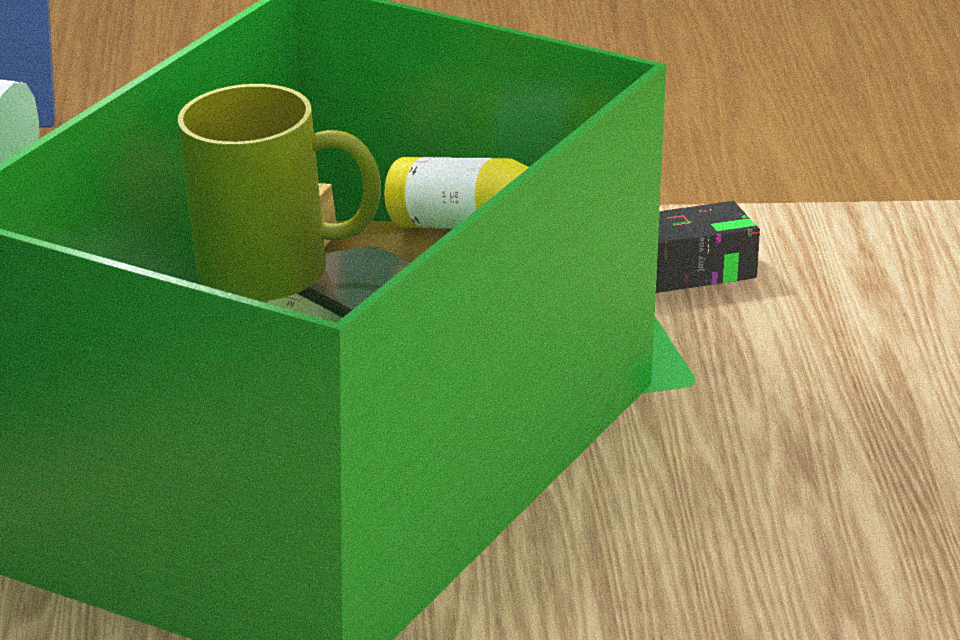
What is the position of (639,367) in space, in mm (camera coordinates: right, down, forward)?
(99, 30, 1933)

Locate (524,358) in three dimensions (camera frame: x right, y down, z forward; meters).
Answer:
(0.025, 0.022, 1.772)

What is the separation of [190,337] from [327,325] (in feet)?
0.288

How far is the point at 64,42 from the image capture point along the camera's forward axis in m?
4.327

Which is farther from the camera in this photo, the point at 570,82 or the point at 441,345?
the point at 570,82

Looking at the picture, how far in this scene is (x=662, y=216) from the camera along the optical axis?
2080 millimetres

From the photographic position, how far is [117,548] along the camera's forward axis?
5.583ft

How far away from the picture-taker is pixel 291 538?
1.635 metres

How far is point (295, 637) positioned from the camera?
1664 mm

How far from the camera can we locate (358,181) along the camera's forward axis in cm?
199.7

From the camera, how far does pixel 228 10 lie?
4435mm

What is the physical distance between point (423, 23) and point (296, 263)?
19.9cm

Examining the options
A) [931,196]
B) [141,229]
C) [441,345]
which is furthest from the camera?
[931,196]

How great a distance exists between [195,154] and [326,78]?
215 millimetres

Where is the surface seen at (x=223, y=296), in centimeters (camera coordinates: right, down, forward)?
(-13.1, -1.2, 158.8)

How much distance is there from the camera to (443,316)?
1662 mm

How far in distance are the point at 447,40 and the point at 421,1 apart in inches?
101.37

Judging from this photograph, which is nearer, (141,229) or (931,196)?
(141,229)

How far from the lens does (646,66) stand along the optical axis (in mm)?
1854

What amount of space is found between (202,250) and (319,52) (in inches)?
8.28

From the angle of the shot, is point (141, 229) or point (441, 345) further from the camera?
point (141, 229)

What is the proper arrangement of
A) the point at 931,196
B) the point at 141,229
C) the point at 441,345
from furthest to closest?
the point at 931,196 → the point at 141,229 → the point at 441,345

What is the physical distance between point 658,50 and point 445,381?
2.693 metres
